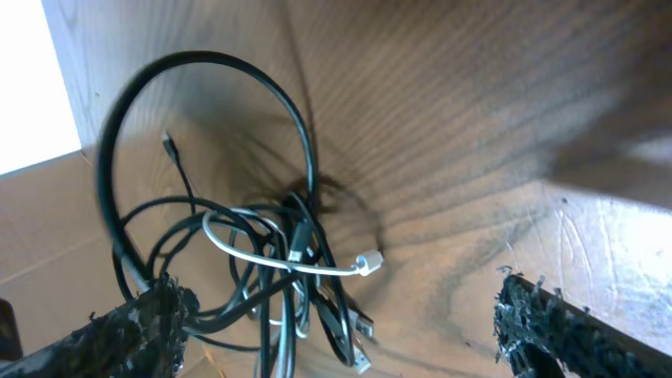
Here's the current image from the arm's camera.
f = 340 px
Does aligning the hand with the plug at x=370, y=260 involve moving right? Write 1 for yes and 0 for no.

1

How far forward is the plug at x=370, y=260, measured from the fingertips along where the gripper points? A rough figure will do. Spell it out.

eight centimetres

